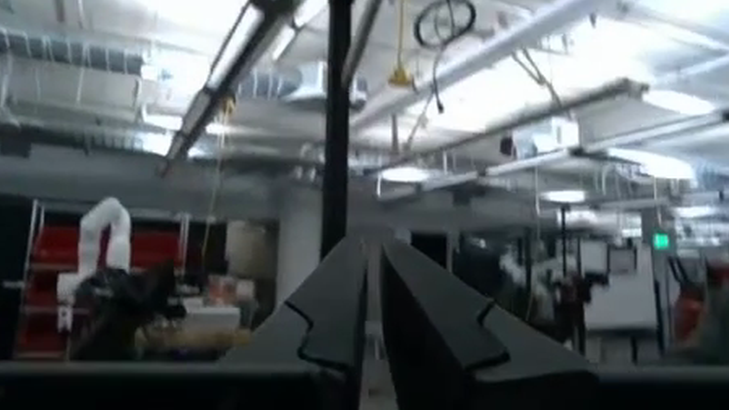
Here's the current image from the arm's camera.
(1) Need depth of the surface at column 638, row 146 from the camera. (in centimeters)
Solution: 487.2 centimeters
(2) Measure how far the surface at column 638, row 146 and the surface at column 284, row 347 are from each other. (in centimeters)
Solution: 543.9 centimeters
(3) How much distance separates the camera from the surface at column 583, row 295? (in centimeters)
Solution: 470.6 centimeters
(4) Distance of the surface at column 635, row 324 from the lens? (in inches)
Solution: 193.2 inches
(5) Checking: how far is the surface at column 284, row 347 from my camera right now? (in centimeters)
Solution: 6.3 centimeters
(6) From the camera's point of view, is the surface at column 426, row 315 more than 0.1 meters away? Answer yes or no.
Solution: no
